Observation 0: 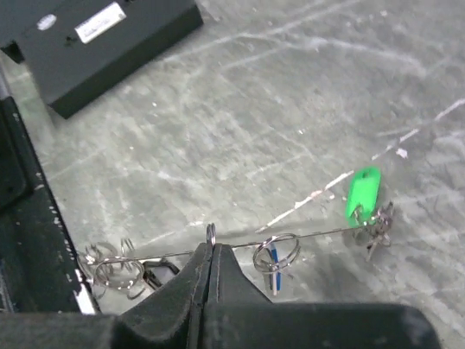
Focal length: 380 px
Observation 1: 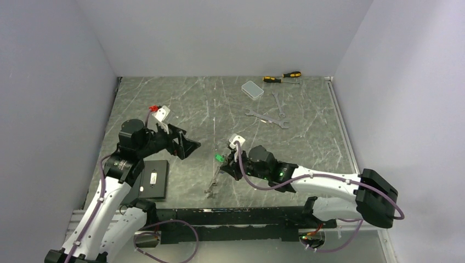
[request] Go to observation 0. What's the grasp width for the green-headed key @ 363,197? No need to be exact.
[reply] That'd be about 2 centimetres.
